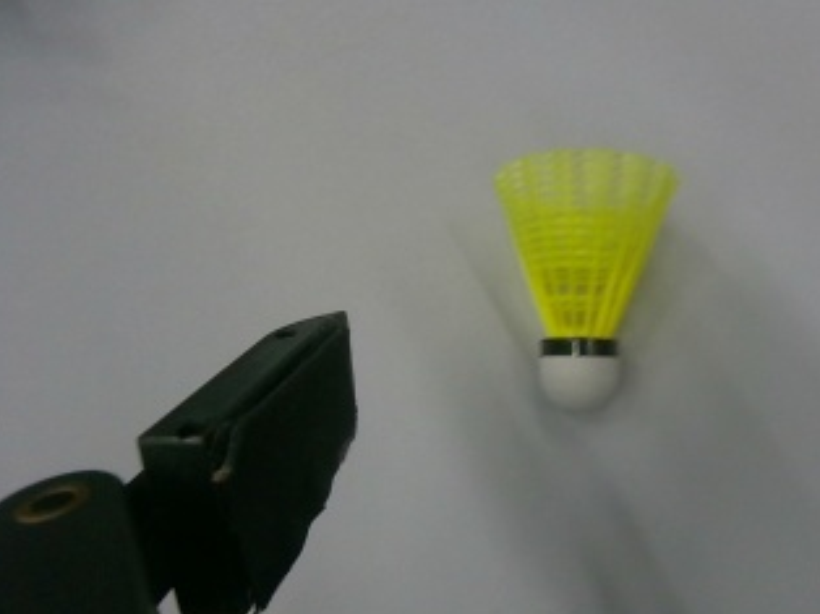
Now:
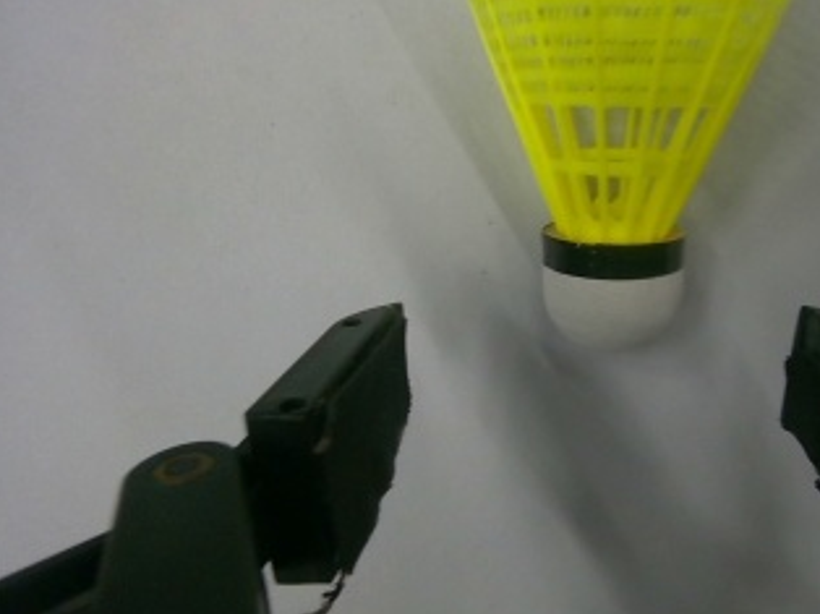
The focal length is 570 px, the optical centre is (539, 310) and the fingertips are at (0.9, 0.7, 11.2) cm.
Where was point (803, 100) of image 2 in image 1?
[680, 286]
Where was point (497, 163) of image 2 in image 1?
[512, 314]
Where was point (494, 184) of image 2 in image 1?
[510, 325]
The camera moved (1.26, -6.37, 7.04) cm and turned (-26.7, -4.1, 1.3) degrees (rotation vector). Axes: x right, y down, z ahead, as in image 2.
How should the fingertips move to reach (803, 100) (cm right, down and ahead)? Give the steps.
Same point in image 1: (680, 286)
Lens distortion: small
With the camera's turn undone = (680, 286) rotated by (26.7, 4.1, -1.3) degrees = (745, -16)
Parallax in y = -16 - 100 = -116 px
Pixels from centre = -16 - 310 = -326 px
Depth = (focal length × move down - pixels from centre × move ahead) / parallax = (570 × (-6.37) - (-326) × 7.04) / (-116) = (-3630.9 - (-2295.04)) / (-116) = -1335.86 / (-116) = 11.5 cm
Right of the camera = (x - centre x) × depth / focal length = (803 - 539) × 11.5 / 570 = 5.3 cm
Down from the camera = (y - centre y) × depth / focal length = (100 - 310) × 11.5 / 570 = -4.2 cm
Offset = (right, down, depth) - fingertips = (5.3, -4.2, 11.5) - (0.9, 0.7, 11.2) = (4.4, -4.9, 0.3) cm
Between the fingers? no
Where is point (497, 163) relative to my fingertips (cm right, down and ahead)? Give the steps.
Same point in image 1: (512, 314)
Lens distortion: small
With the camera's turn undone = (512, 314) rotated by (26.7, 4.1, -1.3) degrees = (550, 29)
Parallax in y = 29 - 163 = -134 px
Pixels from centre = 29 - 310 = -281 px
Depth = (focal length × move down - pixels from centre × move ahead) / parallax = (570 × (-6.37) - (-281) × 7.04) / (-134) = (-3630.9 - (-1978.24)) / (-134) = -1652.66 / (-134) = 12.3 cm
Right of the camera = (x - centre x) × depth / focal length = (497 - 539) × 12.3 / 570 = -0.9 cm
Down from the camera = (y - centre y) × depth / focal length = (163 - 310) × 12.3 / 570 = -3.2 cm
Offset = (right, down, depth) - fingertips = (-0.9, -3.2, 12.3) - (0.9, 0.7, 11.2) = (-1.8, -3.9, 1.1) cm
Between the fingers? no
